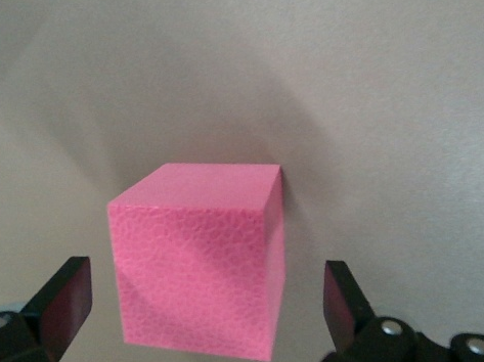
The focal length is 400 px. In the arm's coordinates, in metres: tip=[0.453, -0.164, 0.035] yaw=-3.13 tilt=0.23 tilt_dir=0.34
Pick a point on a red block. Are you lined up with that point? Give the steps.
Red block: pixel (201, 260)
Spot straight below the gripper: (208, 280)
Offset right in the image: about 0.003 m
Offset up in the image: about 0.018 m
Image right, in the arm's axes = (cos(yaw), sin(yaw)) = (cos(-3.13), sin(-3.13)) = (-1.000, -0.012)
Image up, in the arm's axes = (-sin(yaw), cos(yaw)) = (0.012, -1.000)
Move = offset right * image right + offset up * image up = 0.003 * (-1.000, -0.012) + 0.018 * (0.012, -1.000) = (-0.003, -0.018) m
Goal = tip + move = (0.453, -0.164) + (-0.003, -0.018) = (0.450, -0.182) m
Distance to move = sqrt((-0.003)^2 + (-0.018)^2) = 0.018 m
Lined up (within 0.02 m)? 0.018 < 0.02, so yes
